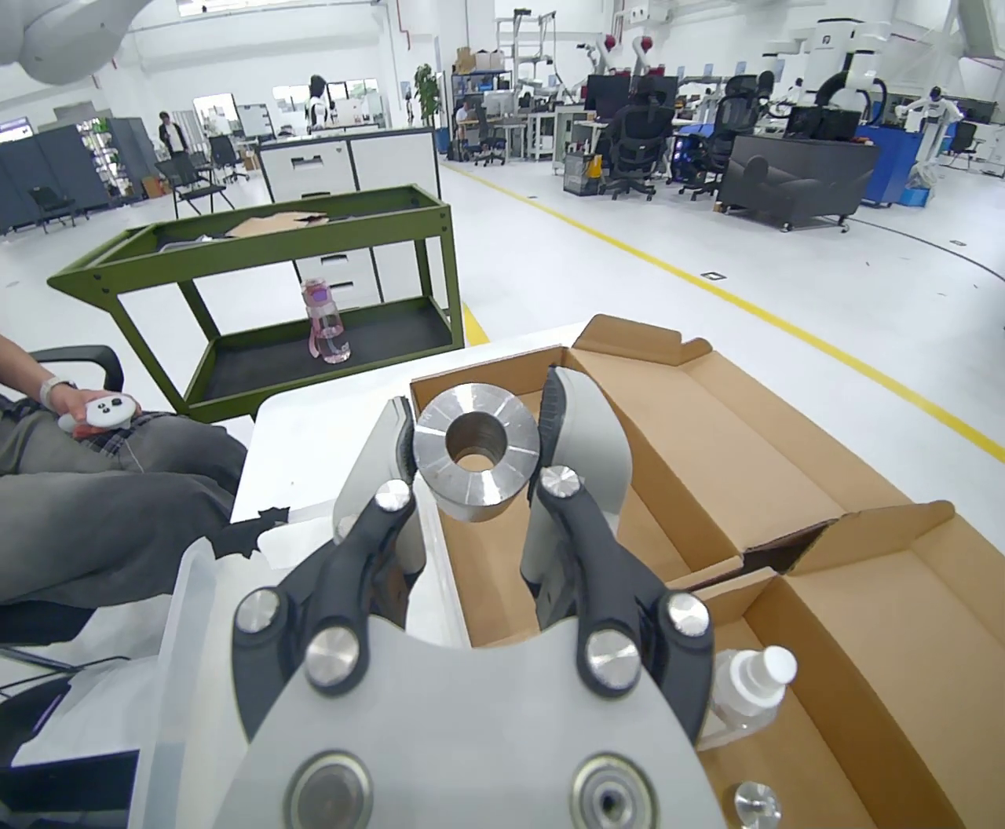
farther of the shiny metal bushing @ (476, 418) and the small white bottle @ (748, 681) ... small white bottle
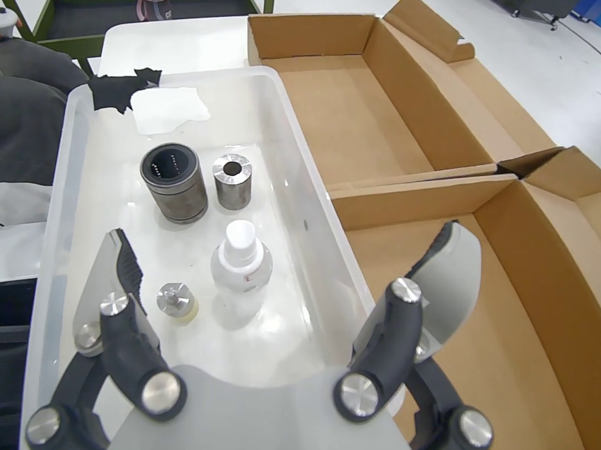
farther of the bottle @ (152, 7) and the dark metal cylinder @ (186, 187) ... bottle
